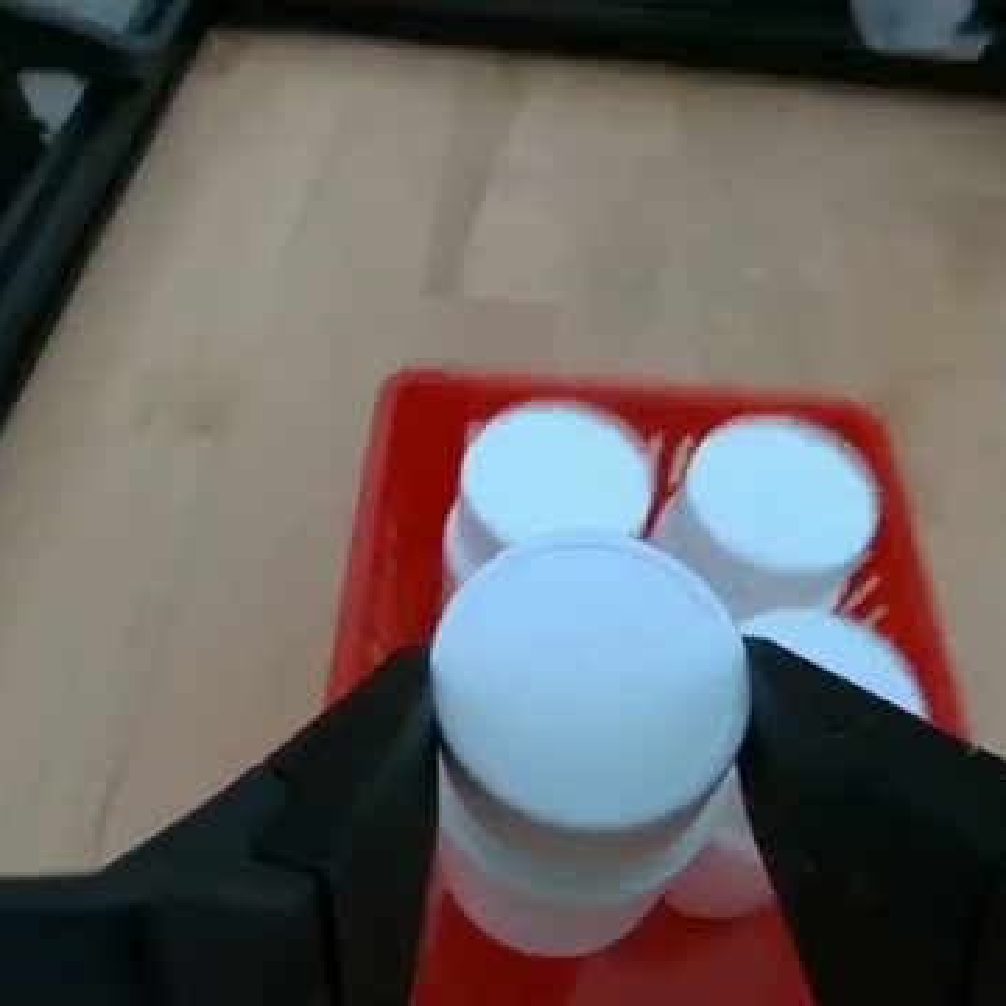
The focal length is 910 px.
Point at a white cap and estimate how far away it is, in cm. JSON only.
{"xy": [588, 658], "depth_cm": 9.5}
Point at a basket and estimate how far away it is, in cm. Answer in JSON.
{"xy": [713, 962], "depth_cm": 17.6}
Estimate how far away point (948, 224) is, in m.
0.336
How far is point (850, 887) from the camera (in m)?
0.076
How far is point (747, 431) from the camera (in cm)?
17.5
